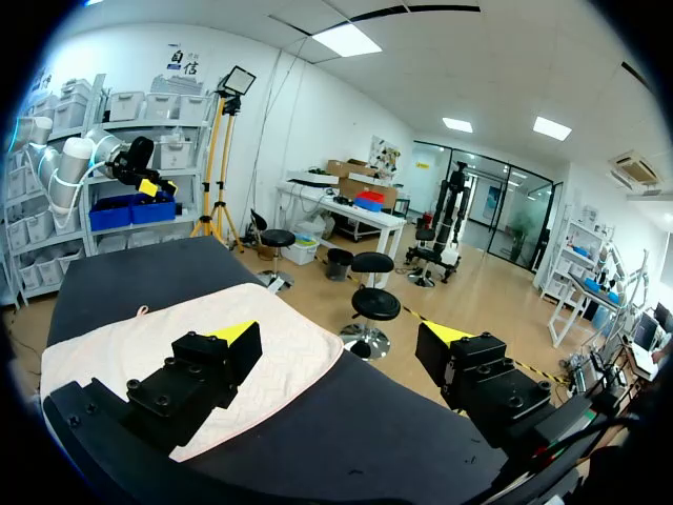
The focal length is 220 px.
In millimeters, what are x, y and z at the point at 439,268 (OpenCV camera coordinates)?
(1361, 254, 2891)

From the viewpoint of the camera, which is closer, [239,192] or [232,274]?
[232,274]

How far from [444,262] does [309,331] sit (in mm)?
2462

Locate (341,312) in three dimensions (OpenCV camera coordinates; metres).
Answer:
(-0.005, 0.490, 1.697)

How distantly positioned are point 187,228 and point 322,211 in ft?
6.163

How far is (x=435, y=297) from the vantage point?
7.077ft

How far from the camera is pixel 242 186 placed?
229.7 centimetres

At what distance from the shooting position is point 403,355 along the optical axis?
53.66 inches

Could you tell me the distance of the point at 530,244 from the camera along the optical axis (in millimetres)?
3377

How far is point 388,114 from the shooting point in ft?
12.597

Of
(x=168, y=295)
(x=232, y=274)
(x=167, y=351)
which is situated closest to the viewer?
(x=167, y=351)

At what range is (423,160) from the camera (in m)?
4.870

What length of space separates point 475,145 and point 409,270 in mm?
3651

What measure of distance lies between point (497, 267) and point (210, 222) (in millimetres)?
4346

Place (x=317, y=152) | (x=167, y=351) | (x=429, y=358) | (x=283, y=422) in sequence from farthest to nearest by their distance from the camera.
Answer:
(x=317, y=152) > (x=167, y=351) > (x=283, y=422) > (x=429, y=358)

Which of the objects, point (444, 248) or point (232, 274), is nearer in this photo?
point (232, 274)

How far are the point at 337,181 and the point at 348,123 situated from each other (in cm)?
150.1

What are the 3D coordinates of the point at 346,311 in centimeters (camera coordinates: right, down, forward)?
(3.7, 48.7, 171.9)

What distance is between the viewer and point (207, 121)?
1.569 meters

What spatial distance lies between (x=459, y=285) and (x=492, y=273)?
1.187 meters

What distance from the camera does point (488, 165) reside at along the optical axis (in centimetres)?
387.5

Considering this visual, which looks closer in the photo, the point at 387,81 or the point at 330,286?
the point at 330,286

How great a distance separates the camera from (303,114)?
2.521m
